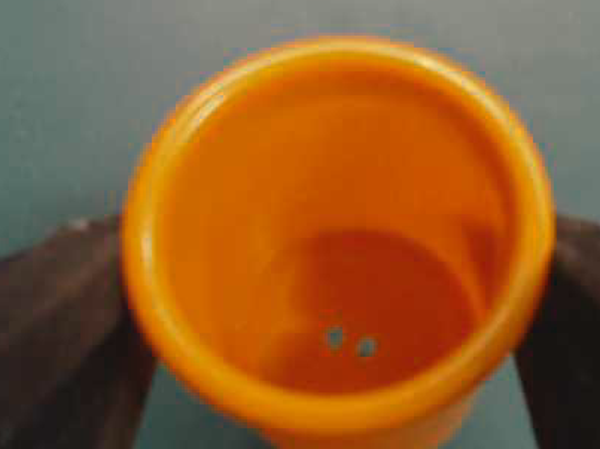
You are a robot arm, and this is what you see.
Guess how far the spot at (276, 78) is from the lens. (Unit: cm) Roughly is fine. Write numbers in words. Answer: fourteen centimetres
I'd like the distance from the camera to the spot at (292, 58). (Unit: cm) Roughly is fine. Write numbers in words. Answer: fourteen centimetres
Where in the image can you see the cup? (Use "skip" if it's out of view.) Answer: (335, 235)
